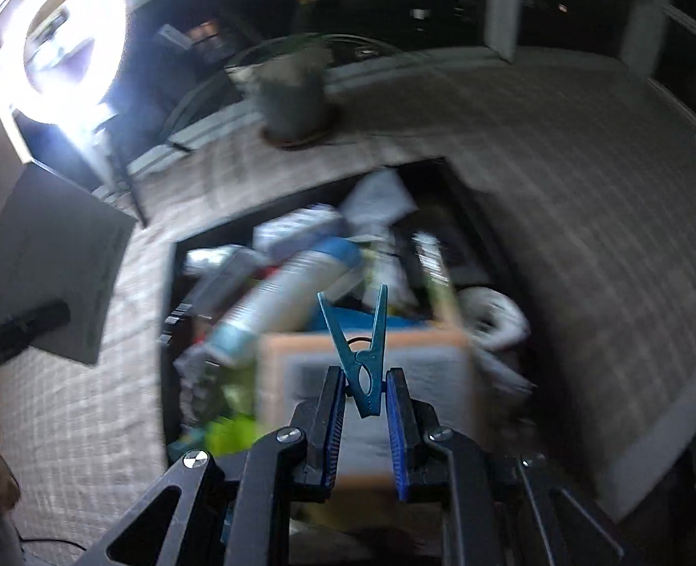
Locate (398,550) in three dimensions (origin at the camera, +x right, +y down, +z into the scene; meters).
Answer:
(0.033, 0.191, 0.158)

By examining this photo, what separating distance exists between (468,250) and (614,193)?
278 mm

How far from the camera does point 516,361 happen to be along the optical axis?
0.696ft

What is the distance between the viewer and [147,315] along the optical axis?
32.7 cm

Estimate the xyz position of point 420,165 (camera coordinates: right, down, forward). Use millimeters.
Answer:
(81, -132, 325)

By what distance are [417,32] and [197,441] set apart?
80.0cm

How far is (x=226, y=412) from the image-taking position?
192mm

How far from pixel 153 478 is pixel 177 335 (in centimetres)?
16.4

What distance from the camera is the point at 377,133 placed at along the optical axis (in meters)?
0.413

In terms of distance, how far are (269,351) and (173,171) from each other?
1.568 ft

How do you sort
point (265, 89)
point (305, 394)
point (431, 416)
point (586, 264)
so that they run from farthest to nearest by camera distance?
point (265, 89) > point (586, 264) > point (305, 394) > point (431, 416)

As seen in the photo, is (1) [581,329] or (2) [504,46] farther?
(2) [504,46]

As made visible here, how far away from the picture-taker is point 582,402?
0.205 metres

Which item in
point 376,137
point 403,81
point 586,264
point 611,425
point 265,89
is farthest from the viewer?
point 403,81

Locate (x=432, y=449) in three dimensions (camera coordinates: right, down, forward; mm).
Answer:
(23, 45, 73)

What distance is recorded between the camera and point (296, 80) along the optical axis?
34.6 cm

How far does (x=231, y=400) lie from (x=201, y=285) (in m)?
0.103

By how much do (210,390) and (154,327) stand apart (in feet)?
0.594

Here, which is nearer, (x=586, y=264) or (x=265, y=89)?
(x=586, y=264)

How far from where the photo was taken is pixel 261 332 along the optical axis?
0.201 meters

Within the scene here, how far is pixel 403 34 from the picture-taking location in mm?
516

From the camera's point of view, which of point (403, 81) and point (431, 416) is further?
point (403, 81)

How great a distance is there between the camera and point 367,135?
0.414 meters
